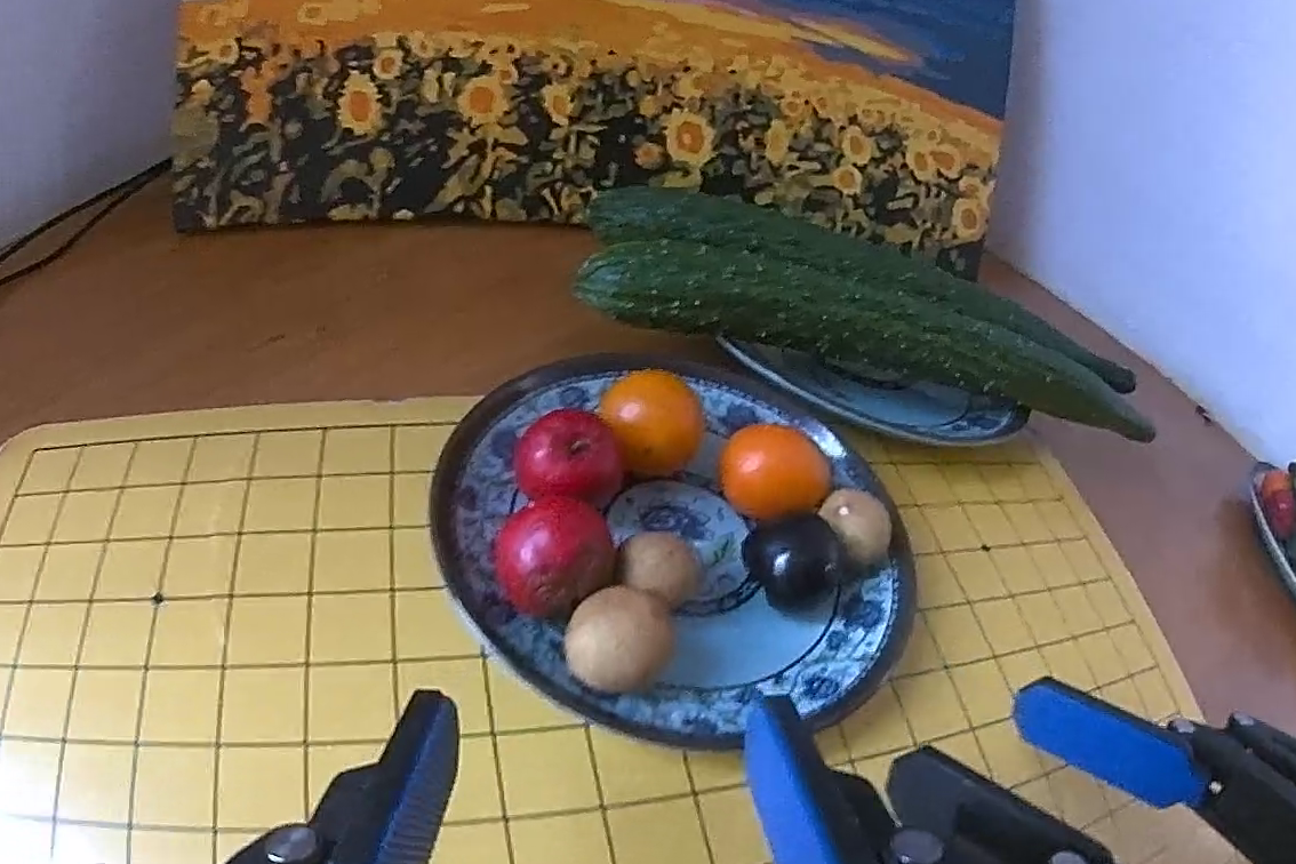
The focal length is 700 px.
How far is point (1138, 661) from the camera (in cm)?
21.8
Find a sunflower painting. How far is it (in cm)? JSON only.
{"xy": [605, 1], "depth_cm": 28.6}
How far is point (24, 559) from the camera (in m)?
0.170
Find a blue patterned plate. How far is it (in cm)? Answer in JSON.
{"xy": [837, 664], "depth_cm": 18.8}
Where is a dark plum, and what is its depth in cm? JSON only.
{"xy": [793, 561], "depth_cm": 18.8}
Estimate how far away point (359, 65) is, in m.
0.282
